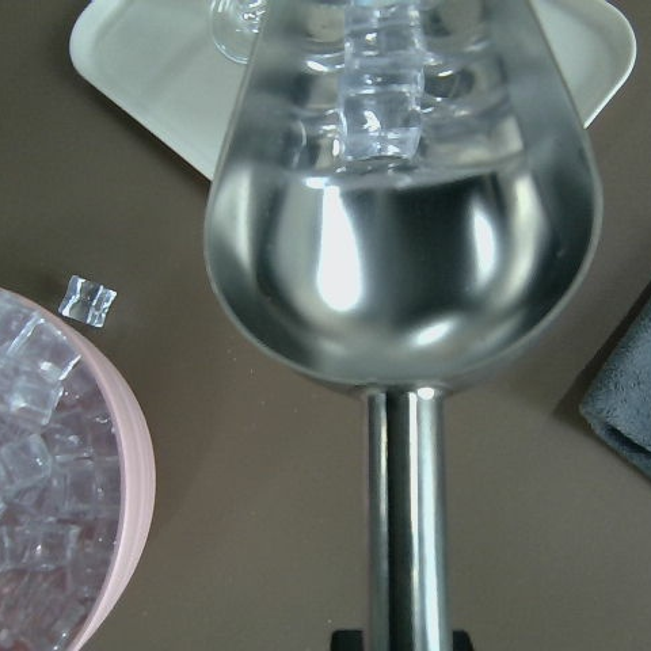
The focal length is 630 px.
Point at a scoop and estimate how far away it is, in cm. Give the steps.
Position in the image: (393, 278)
Endpoints: (205, 250), (522, 349)
Span in the image = √((522 - 205)² + (349 - 250)²) = 332 px
Actual span ≈ 7.2 cm
Depth = focal length · actual span / span in the image = 630 · 7.2 / 332 = 13.7 cm
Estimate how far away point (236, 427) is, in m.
0.370
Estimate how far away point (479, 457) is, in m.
0.345
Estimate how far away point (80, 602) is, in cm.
31.3
